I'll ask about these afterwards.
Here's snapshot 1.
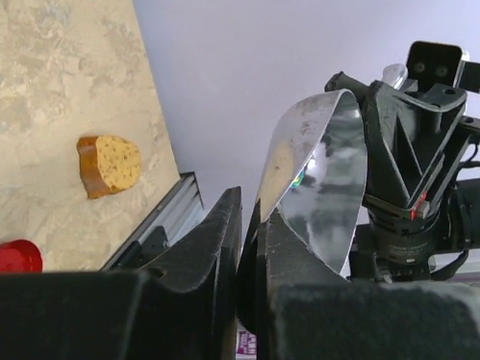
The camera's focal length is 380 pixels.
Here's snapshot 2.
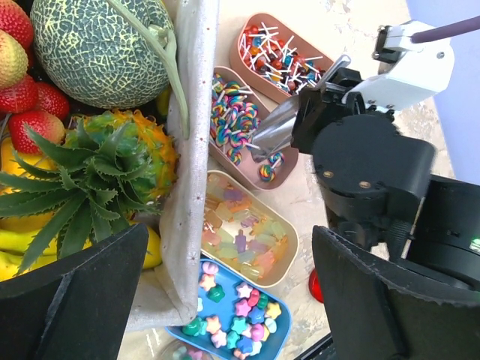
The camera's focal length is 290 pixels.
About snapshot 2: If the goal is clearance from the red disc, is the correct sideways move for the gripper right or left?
Left.
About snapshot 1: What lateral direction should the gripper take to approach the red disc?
Left.
